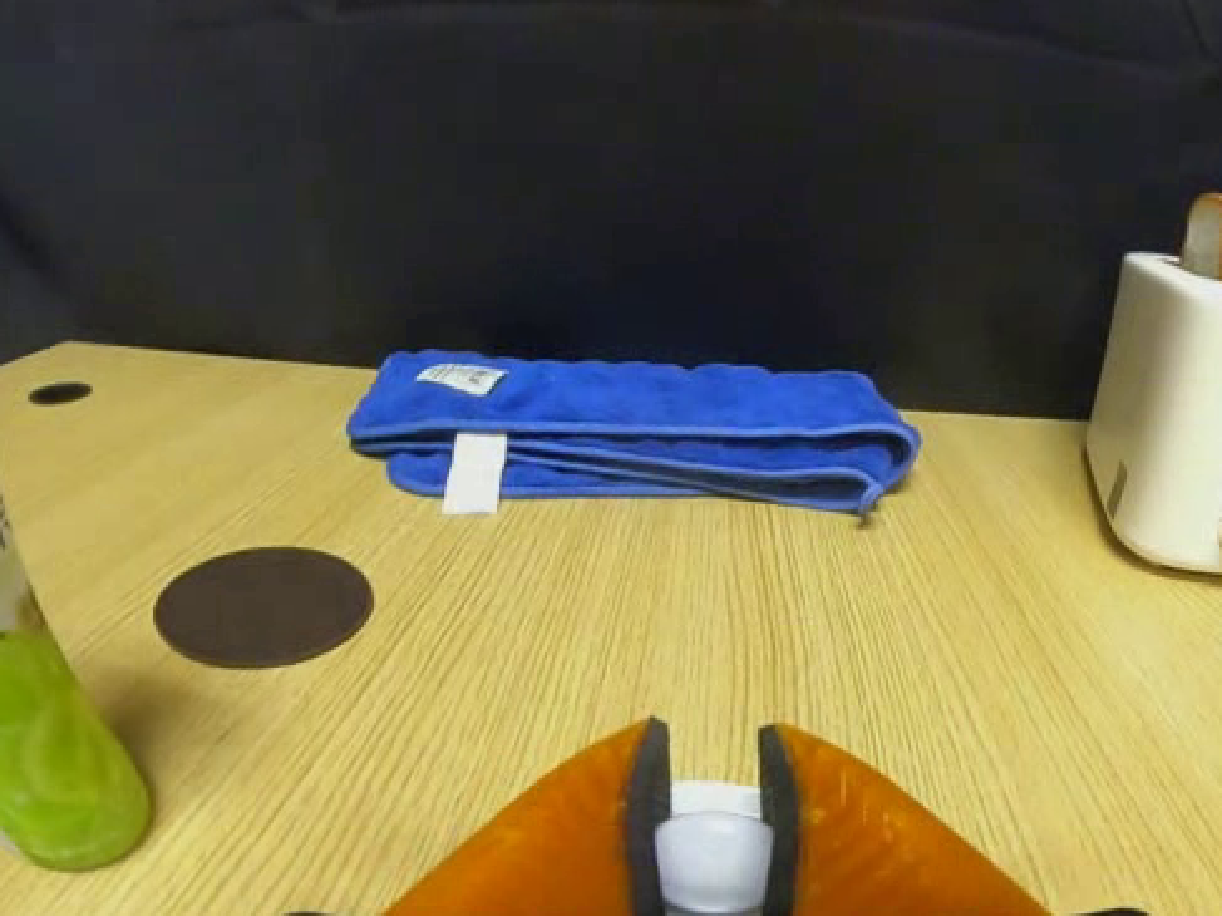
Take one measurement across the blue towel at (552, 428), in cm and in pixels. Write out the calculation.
Physical span ≈ 37.3 cm
Endpoints: (350, 420), (916, 443)
Span in the image = √((916 − 350)² + (443 − 420)²) = 566 px
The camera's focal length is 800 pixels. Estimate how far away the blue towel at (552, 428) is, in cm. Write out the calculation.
Distance from the camera = focal length × physical span / span in the image = 800 × 37.3 / 566 = 52.7 cm
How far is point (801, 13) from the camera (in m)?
0.520
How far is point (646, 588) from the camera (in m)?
0.359
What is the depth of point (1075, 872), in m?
0.178
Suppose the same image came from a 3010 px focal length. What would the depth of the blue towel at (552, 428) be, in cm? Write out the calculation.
Distance from the camera = focal length × physical span / span in the image = 3010 × 37.3 / 566 = 198.4 cm
